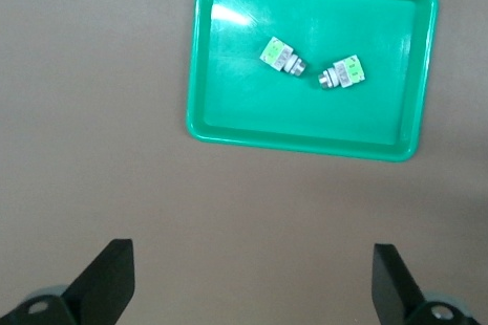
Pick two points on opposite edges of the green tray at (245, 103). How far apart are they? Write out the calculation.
Actual span: about 33.5 cm
Edges: (192, 51), (426, 74)
Span in the image = sqrt((426 - 192)^2 + (74 - 51)^2) = 235 px
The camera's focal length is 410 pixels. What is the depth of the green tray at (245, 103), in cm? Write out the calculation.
Depth = focal length * actual span / span in the image = 410 * 33.5 / 235 = 58.4 cm
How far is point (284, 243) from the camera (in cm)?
64.0
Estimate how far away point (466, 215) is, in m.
0.628
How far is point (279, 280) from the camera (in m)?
0.649
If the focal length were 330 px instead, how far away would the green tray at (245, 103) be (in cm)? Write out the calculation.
Depth = focal length * actual span / span in the image = 330 * 33.5 / 235 = 47.0 cm
